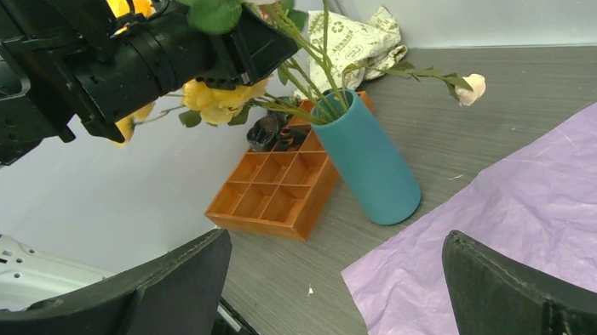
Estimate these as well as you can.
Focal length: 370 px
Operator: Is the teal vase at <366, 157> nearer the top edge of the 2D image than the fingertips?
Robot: yes
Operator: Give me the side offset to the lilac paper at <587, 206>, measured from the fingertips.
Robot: right: 12.2 in
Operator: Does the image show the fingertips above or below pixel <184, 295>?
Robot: above
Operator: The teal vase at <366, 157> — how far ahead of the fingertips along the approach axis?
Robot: roughly 10.5 in
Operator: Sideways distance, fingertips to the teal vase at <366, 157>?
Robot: right: 1.5 in
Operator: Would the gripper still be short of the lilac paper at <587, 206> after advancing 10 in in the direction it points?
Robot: no
